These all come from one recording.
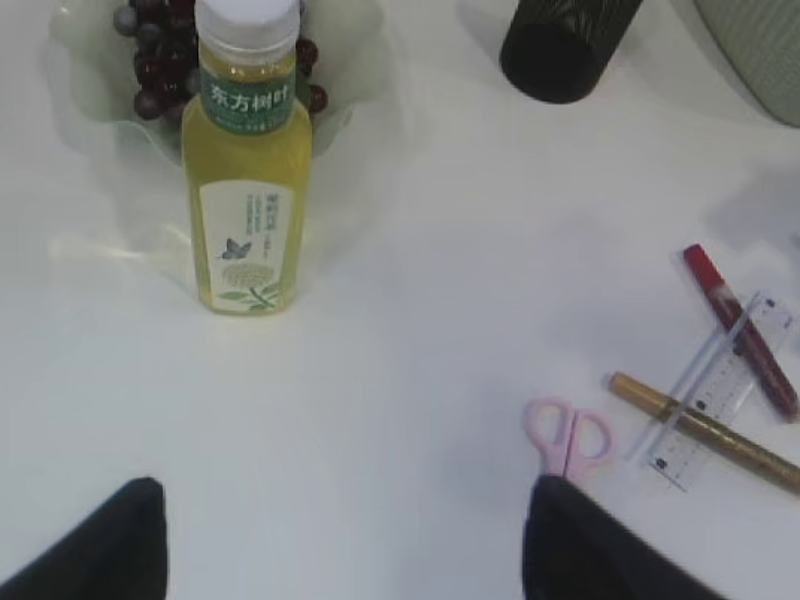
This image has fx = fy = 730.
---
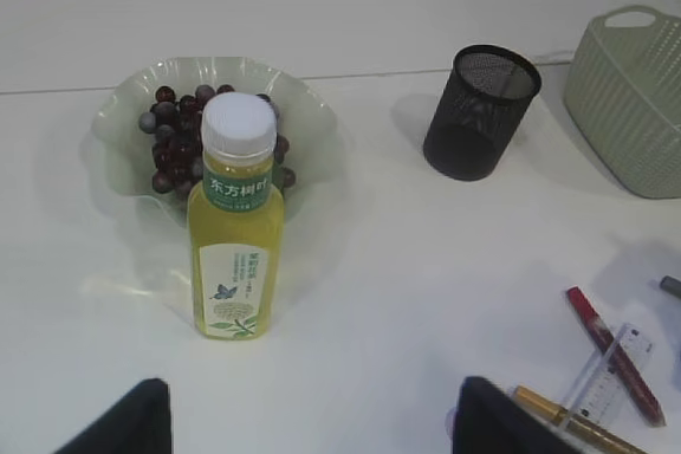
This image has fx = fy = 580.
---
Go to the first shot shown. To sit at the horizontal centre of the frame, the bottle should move right.
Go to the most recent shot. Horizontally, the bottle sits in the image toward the left.
